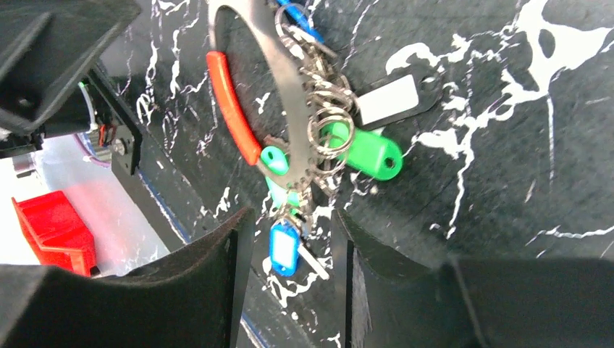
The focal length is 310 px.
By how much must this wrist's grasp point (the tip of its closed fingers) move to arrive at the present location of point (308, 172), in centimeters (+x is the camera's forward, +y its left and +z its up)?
(3.6, -0.9, 2.0)

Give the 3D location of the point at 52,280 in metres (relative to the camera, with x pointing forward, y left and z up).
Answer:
(0.033, 0.027, -0.011)

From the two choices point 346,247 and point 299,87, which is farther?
point 299,87

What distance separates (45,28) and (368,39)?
0.146 m

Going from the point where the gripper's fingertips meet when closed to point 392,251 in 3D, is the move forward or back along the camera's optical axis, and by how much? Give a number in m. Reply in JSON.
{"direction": "back", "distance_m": 0.060}

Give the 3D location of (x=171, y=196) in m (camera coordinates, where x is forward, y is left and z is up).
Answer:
(0.335, 0.145, -0.021)

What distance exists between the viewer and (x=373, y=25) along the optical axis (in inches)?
5.65

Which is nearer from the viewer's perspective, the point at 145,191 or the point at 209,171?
the point at 209,171

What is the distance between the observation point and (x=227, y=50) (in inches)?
8.25

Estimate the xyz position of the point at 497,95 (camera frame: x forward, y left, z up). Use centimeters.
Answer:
(12.2, -7.4, 3.2)

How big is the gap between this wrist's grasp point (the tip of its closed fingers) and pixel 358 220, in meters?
0.052

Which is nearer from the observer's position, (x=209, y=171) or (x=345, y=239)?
(x=345, y=239)

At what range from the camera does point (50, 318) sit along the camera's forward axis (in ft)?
0.107

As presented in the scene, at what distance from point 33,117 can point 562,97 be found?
0.762 ft

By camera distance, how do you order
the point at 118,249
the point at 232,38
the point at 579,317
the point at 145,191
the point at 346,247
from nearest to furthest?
the point at 579,317 → the point at 346,247 → the point at 232,38 → the point at 145,191 → the point at 118,249

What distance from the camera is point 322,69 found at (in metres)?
0.158

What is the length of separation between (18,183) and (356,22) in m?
1.051

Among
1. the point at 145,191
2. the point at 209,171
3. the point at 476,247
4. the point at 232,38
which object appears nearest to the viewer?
the point at 476,247

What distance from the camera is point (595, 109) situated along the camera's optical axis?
4.15 inches

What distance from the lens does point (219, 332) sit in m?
0.082

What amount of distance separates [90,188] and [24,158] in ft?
1.386

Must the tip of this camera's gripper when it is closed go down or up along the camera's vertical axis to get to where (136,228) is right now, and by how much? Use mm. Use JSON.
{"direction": "down", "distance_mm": 54}

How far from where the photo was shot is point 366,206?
0.178 meters

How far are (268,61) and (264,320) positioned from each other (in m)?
0.230

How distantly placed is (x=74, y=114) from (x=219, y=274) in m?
0.370

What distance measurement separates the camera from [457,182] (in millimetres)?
141

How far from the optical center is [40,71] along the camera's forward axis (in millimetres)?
150
